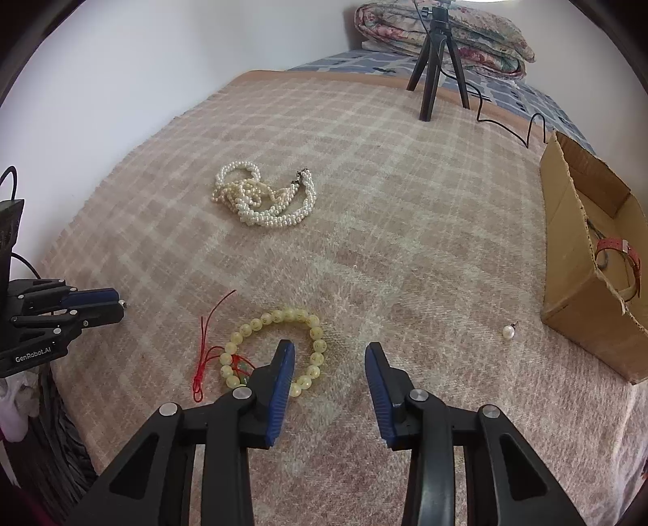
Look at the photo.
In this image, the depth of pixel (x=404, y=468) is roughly 4.0 inches.
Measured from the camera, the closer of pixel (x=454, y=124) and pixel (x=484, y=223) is pixel (x=484, y=223).
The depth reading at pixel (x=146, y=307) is 6.5 inches.
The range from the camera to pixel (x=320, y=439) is 4.5 inches.
